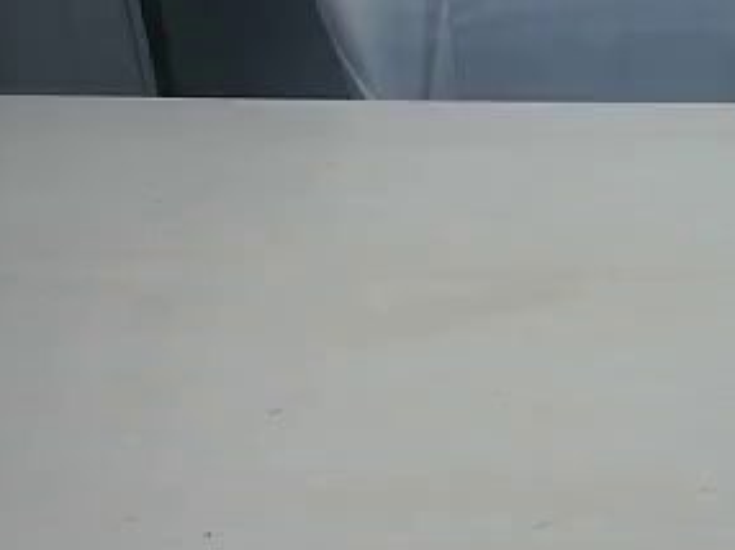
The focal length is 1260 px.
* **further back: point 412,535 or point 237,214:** Point 237,214.
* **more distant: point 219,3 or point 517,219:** Point 219,3.
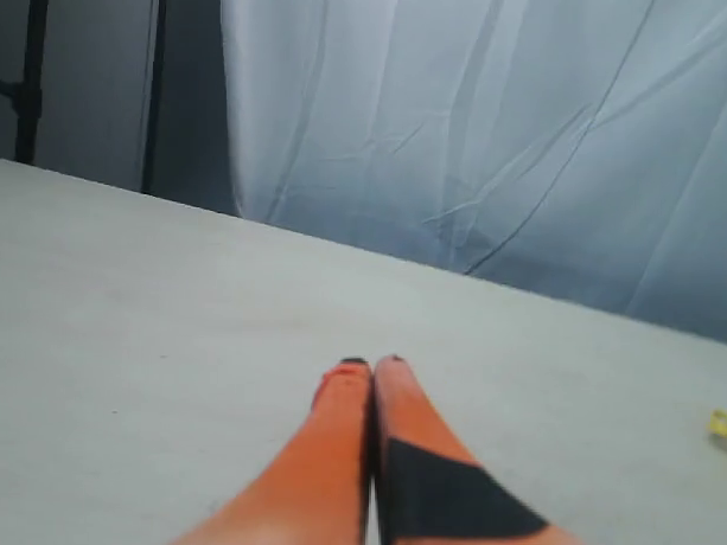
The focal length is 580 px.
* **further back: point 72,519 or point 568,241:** Point 568,241.
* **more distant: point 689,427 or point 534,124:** Point 534,124.
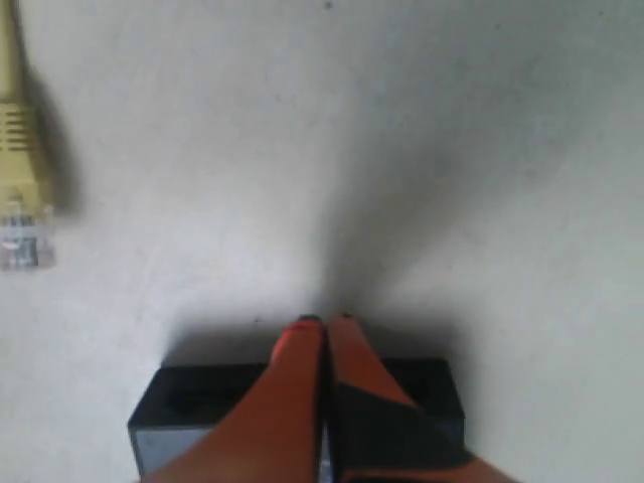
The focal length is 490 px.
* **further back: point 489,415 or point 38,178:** Point 489,415.
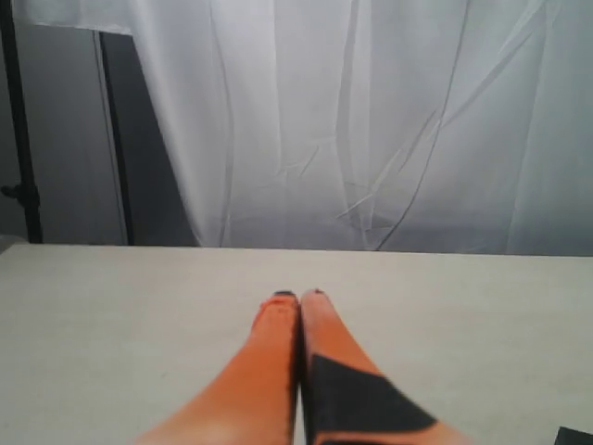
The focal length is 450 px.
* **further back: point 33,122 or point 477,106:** Point 33,122.
